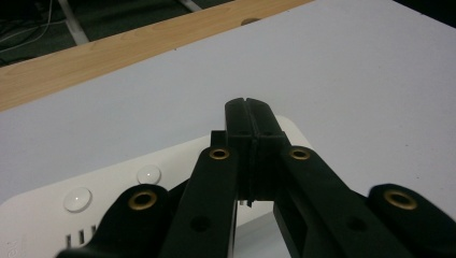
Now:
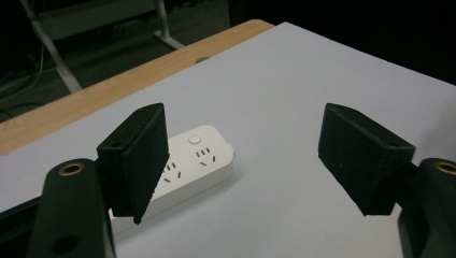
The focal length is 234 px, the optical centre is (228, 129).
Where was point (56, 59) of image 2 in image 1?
[66, 12]
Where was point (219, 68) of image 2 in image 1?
[277, 33]
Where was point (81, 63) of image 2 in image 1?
[92, 20]
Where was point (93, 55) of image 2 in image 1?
[106, 11]
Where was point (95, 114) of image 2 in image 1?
[106, 77]
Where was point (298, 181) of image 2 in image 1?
hidden
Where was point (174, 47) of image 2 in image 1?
[195, 13]
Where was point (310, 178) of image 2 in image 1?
hidden
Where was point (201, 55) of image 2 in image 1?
[248, 15]
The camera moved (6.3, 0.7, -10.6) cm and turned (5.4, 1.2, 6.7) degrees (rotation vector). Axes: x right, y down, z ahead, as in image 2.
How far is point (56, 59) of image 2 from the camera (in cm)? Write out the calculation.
Match in image 1: (66, 12)
Lens distortion: small
Corrected for the turn = (66, 12) rotated by (-5.4, -1.2, -6.7) degrees = (54, 56)
Parallax in y = 56 − 59 = -3 px, too small to triangulate
Depth ≈ 138.4 cm
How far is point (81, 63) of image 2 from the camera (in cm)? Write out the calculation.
Match in image 1: (92, 20)
Lens distortion: small
Corrected for the turn = (92, 20) rotated by (-5.4, -1.2, -6.7) degrees = (80, 61)
Parallax in y = 61 − 63 = -2 px, too small to triangulate
Depth ≈ 159.7 cm
